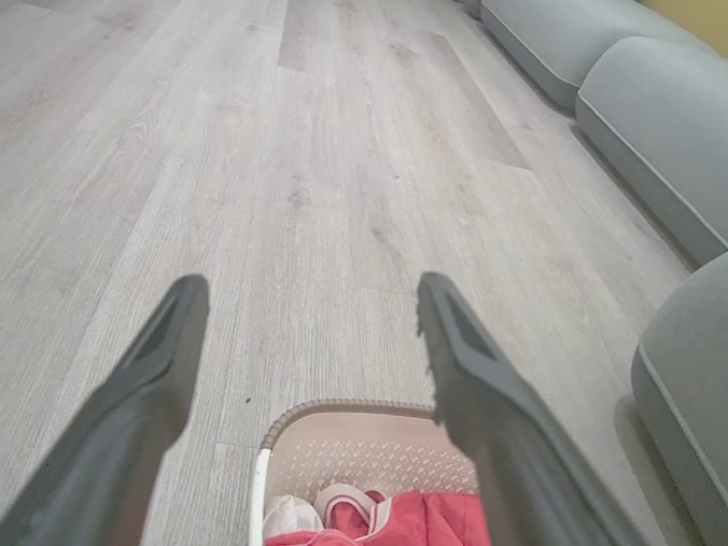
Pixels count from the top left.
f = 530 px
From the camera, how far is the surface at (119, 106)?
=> Roughly 1102 mm from the viewpoint.
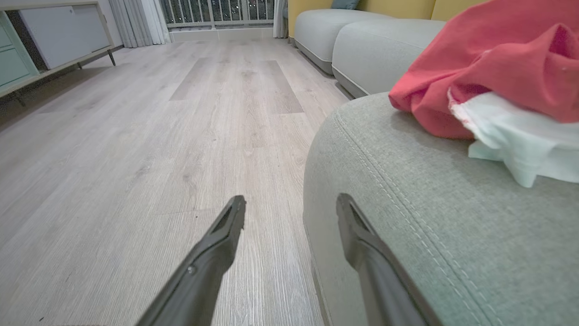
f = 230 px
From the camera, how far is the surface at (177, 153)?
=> Roughly 901 mm from the viewpoint.
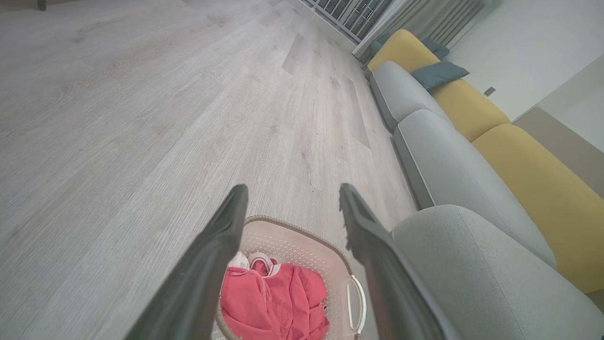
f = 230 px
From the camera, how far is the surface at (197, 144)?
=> Roughly 728 mm from the viewpoint.
